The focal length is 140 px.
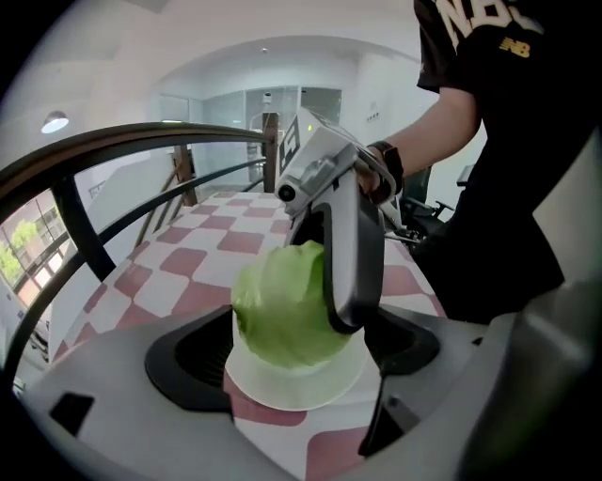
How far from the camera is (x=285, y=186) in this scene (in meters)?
0.123

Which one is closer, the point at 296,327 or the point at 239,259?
the point at 296,327

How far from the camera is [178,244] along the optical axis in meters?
0.240

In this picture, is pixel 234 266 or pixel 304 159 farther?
pixel 234 266

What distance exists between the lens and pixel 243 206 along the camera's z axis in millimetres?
405

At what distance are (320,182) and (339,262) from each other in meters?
0.067

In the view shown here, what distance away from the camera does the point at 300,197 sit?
0.405 ft

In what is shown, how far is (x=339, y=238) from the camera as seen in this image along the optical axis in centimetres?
8.4

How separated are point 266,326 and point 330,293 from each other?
0.040 metres

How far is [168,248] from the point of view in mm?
227

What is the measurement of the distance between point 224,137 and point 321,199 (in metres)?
0.793

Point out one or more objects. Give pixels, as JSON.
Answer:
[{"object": "dish", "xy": [296, 382]}]

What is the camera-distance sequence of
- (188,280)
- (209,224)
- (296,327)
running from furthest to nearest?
(209,224), (188,280), (296,327)

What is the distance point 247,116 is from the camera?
2644 millimetres

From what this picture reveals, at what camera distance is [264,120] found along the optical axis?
4.081 ft

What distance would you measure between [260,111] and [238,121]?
59.0cm

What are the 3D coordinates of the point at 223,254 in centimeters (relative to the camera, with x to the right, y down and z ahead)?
(-13.8, 2.8, 23.4)

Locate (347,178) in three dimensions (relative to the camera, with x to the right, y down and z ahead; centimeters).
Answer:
(3.4, -4.4, 9.6)
